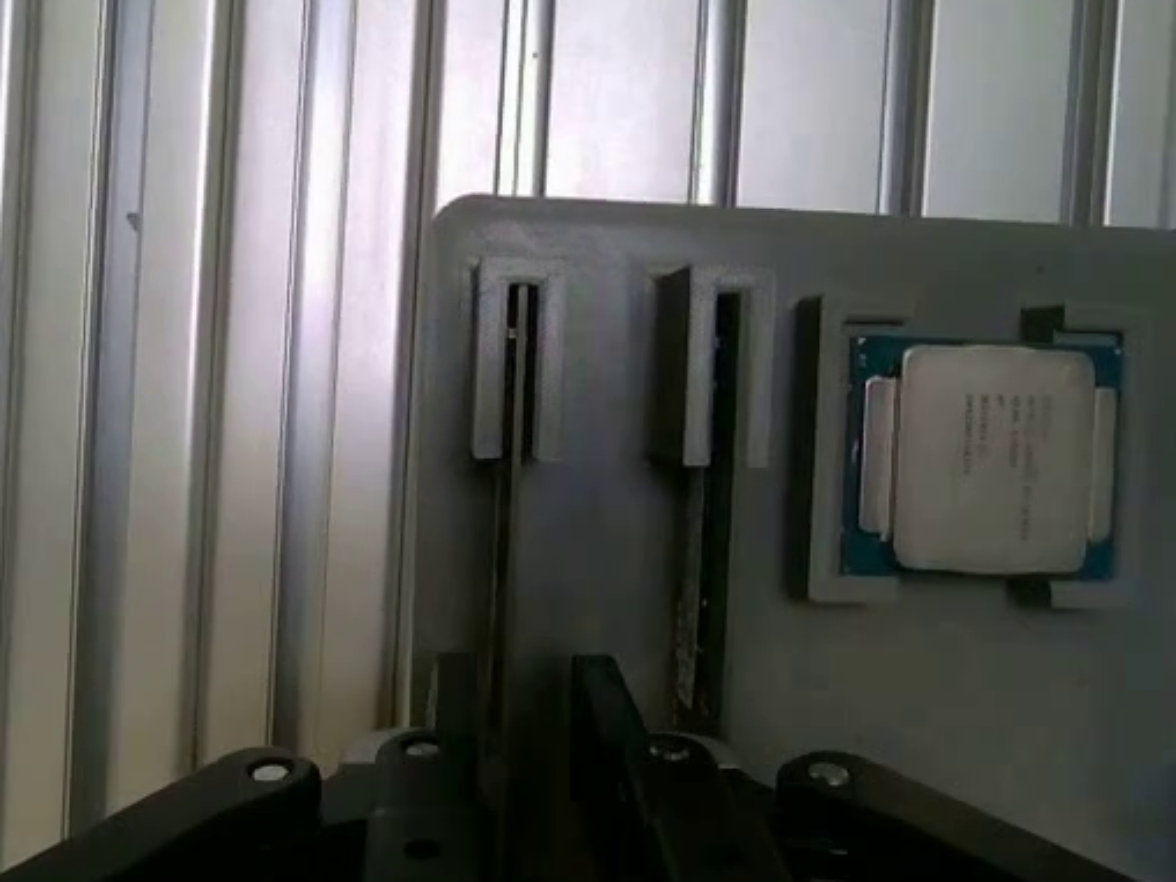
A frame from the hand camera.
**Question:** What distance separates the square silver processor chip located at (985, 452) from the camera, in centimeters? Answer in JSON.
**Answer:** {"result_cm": 17}

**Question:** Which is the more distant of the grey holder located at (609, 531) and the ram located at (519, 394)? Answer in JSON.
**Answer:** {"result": "grey holder"}

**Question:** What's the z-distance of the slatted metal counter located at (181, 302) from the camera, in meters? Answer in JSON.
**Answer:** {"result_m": 0.18}

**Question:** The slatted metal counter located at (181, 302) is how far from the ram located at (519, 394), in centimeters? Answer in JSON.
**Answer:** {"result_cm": 7}

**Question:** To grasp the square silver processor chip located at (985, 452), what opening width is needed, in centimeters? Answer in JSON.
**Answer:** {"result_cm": 4}

